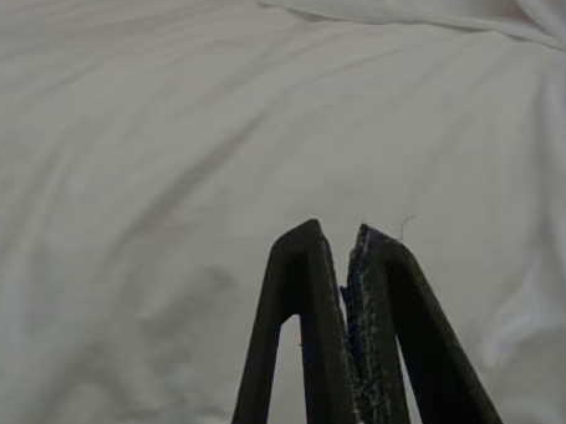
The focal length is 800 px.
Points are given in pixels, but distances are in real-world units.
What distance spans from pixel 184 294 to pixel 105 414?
0.296 ft

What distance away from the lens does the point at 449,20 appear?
641 millimetres

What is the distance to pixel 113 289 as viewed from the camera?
0.479m

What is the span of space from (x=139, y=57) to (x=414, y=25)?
8.45 inches

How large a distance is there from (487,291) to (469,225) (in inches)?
1.73

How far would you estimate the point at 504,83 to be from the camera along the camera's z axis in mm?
547

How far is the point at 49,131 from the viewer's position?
53.2 cm

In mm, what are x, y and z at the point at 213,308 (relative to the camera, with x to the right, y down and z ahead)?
(-42, 60, 488)

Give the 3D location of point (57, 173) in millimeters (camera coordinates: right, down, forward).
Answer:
(-142, -24, 511)

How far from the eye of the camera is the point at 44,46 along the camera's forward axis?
62.7cm

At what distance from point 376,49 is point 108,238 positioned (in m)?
0.247

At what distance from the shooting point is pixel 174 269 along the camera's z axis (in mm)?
490

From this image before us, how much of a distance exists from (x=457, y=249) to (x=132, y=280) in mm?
199

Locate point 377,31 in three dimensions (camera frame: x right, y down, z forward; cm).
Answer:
(7.3, -13.7, 63.0)

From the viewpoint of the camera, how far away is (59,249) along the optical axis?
0.487 m

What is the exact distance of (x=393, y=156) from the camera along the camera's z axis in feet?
1.690

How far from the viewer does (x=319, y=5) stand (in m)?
0.716

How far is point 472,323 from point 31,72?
0.355 meters
